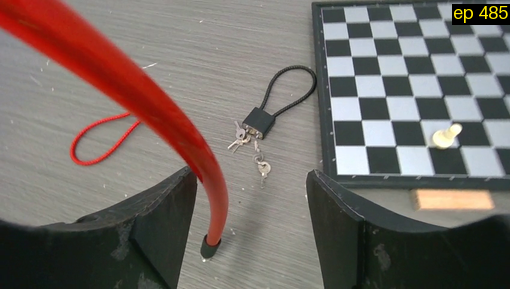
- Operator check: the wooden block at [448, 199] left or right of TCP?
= right
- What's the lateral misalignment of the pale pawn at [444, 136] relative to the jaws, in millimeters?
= 219 to the right
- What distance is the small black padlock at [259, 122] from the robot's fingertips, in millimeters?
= 195
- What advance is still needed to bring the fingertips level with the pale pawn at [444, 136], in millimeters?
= 115
